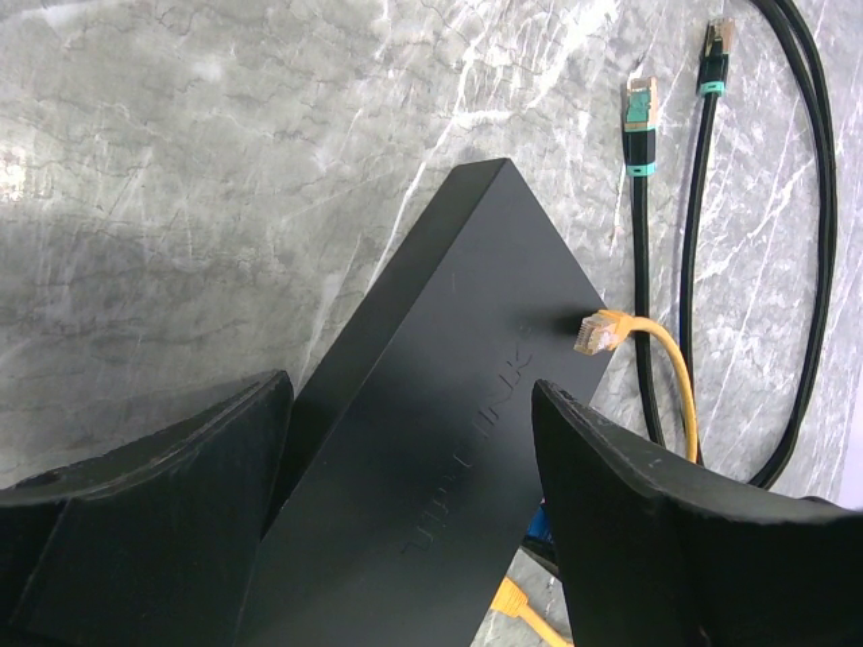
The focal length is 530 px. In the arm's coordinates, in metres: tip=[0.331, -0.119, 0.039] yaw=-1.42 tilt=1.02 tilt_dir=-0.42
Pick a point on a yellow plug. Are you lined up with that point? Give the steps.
Yellow plug: at (510, 600)
Going straight down, the gripper lands at: (405, 388)
Offset right in the image ≈ 0.062 m
Offset up in the image ≈ -0.093 m
Image right, in the arm's axes = (cos(yaw), sin(yaw)) = (cos(-1.42), sin(-1.42)) = (0.150, -0.989)
Image up, in the arm's axes = (-sin(yaw), cos(yaw)) = (0.989, 0.150)
Move = offset right · image right + offset up · image up = 0.062 · (0.150, -0.989) + (-0.093) · (0.989, 0.150) = (-0.083, -0.075) m
Goal = tip + move = (0.331, -0.119) + (-0.083, -0.075) = (0.248, -0.194) m
Distance to move = √((-0.083)² + (-0.075)²) = 0.112 m
Lined up (within 0.02 m)? 0.112 ≥ 0.02, so no
